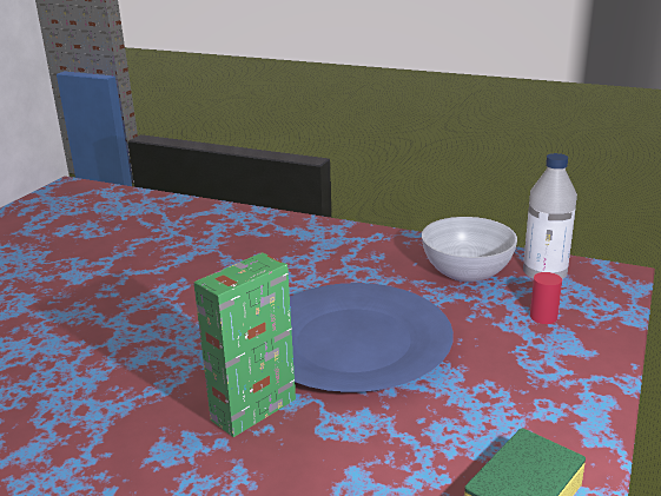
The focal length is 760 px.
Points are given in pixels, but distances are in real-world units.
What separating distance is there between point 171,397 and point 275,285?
0.213 m

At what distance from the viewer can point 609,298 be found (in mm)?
1087

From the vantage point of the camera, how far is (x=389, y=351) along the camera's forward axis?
979 mm

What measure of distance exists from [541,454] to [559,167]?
468 mm

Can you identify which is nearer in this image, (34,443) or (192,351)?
(34,443)

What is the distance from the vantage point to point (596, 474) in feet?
2.550

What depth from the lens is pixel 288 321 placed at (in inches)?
33.47

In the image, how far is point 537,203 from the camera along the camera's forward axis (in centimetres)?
109.6

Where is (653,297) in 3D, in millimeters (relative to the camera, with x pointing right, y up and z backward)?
(1087, -167, -2546)

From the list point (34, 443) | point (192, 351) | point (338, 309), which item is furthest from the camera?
point (338, 309)

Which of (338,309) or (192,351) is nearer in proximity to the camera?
(192,351)

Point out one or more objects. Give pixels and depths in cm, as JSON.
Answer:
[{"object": "plate", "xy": [365, 337], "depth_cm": 101.0}, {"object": "cylinder", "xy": [546, 297], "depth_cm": 101.4}, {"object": "bowl", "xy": [468, 244], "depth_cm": 120.9}, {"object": "sponge", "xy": [524, 483], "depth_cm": 71.8}]

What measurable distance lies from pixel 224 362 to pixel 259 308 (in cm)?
6.7

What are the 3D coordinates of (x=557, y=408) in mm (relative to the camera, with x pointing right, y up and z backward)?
(262, -184, -873)

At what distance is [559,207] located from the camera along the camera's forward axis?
108.4 cm

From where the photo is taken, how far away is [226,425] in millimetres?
848

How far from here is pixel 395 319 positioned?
104.7 centimetres

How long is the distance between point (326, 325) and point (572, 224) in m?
0.391
